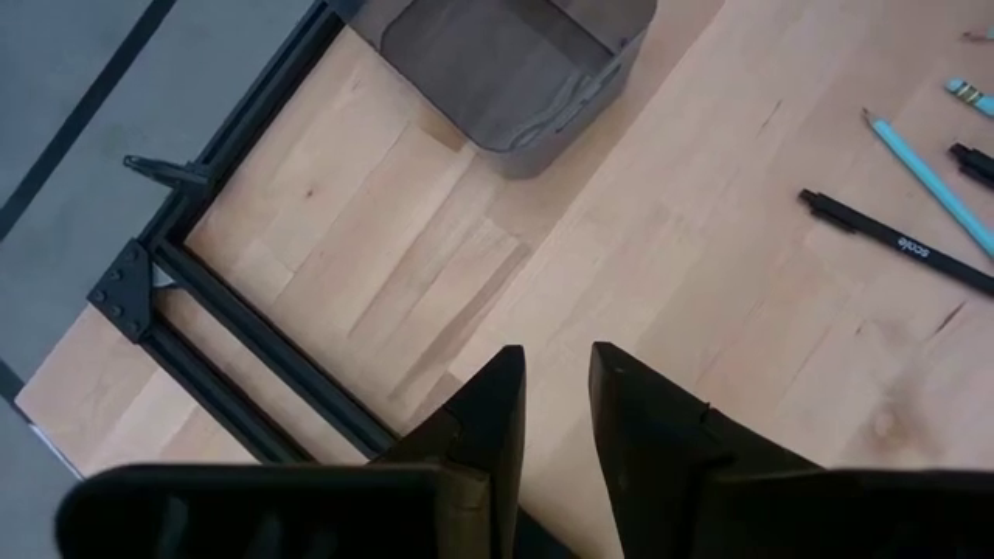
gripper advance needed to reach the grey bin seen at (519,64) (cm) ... 31.5
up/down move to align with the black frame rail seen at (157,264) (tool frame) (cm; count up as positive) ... -6.2
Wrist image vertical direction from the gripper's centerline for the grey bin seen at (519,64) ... up
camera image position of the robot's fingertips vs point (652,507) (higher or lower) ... higher
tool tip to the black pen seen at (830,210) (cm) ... 30.3
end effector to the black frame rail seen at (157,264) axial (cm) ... 27.0
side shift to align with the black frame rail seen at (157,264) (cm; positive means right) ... -27.7
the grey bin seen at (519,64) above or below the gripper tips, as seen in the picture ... above
